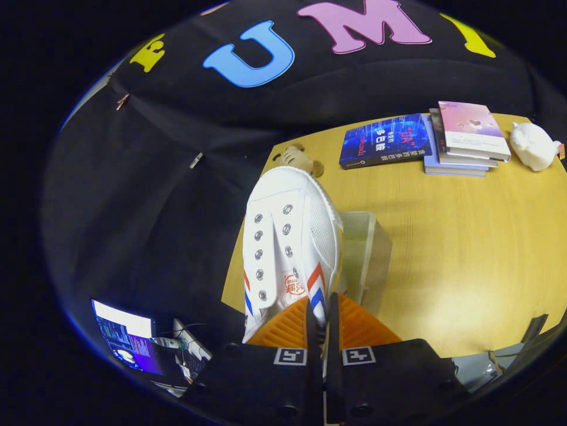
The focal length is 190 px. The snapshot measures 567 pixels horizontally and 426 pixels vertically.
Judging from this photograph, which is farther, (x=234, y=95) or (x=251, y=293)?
(x=234, y=95)

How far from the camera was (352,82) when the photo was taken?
517mm

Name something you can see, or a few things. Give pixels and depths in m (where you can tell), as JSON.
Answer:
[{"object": "white figurine", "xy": [533, 146]}, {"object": "wooden table", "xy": [473, 255], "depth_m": 0.233}, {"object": "dark blue book", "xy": [385, 141], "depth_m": 0.444}, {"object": "clear storage box", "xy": [367, 261]}]

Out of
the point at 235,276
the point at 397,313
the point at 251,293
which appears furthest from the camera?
the point at 235,276

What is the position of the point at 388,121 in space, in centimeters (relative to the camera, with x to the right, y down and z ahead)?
(30.5, -33.5, 47.6)

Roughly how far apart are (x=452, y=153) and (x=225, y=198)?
1.14 metres

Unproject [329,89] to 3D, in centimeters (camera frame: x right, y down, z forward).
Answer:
(13.9, -54.0, 58.1)

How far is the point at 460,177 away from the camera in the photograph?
317mm

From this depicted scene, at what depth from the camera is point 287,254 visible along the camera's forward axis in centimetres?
13.9

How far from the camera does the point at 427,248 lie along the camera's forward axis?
1.025 ft

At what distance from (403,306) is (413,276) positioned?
0.08m

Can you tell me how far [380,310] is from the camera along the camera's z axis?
1.036ft

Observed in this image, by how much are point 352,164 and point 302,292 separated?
1.604 feet

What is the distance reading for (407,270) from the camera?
321 millimetres

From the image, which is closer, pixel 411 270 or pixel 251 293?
pixel 251 293

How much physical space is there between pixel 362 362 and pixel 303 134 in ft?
3.13

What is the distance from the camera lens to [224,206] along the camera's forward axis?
116.3cm

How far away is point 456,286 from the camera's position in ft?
0.76
